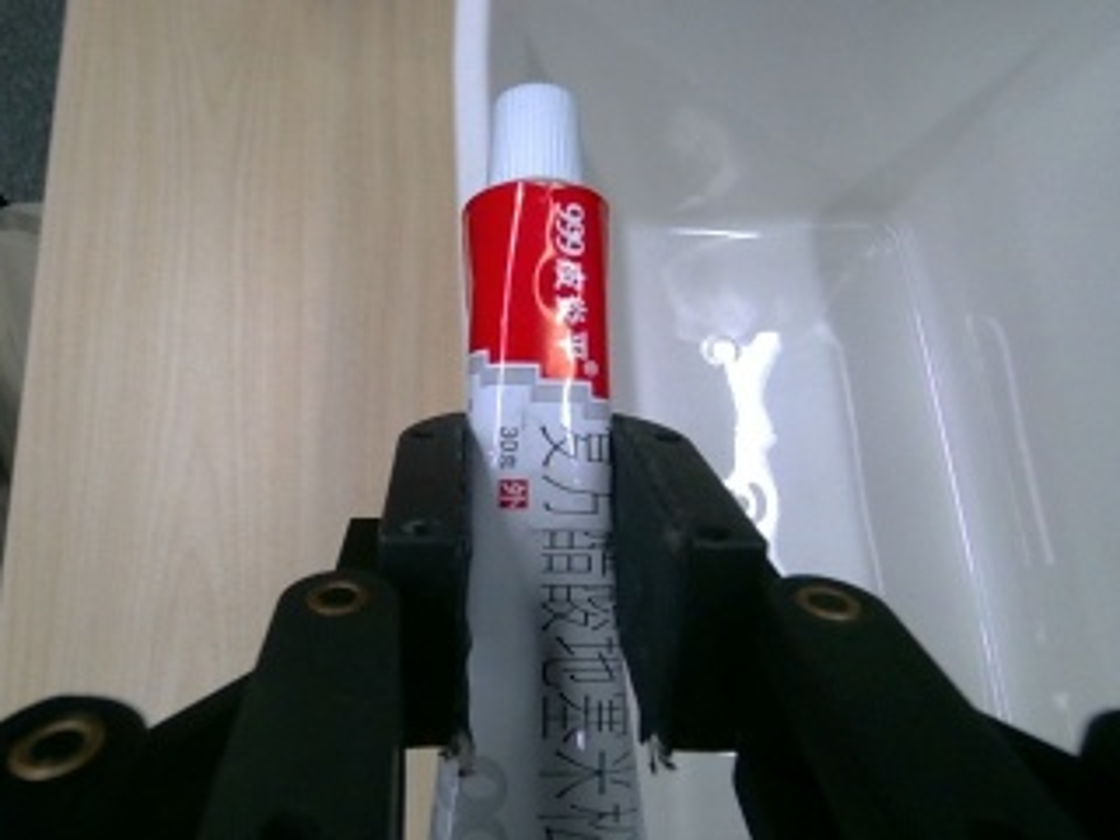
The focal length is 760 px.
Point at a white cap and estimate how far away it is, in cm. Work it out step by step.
Pixel: (537, 138)
Edge pixels: (495, 134), (575, 134)
Span in the image = 575 − 495 = 80 px
Actual span ≈ 1.2 cm
Depth = focal length × actual span / span in the image = 760 × 1.2 / 80 = 11.4 cm
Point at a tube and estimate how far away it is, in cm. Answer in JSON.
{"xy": [547, 785], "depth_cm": 7.8}
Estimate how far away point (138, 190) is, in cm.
30.9
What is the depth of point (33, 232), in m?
0.40
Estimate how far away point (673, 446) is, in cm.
9.2
